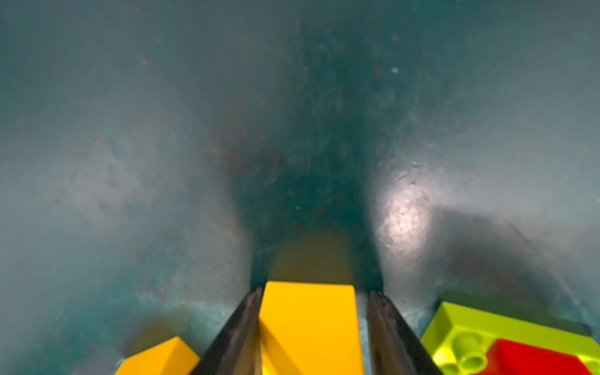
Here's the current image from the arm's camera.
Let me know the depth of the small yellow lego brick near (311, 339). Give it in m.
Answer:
The depth is 0.078 m.
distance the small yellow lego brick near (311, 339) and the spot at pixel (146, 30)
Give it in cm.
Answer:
Approximately 9.0 cm.
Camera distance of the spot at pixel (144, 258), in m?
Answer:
Maybe 0.094 m.
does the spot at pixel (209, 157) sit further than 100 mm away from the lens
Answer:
Nope.
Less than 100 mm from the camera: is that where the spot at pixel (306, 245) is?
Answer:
Yep.
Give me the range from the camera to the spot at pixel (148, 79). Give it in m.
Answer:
Close to 0.068 m.
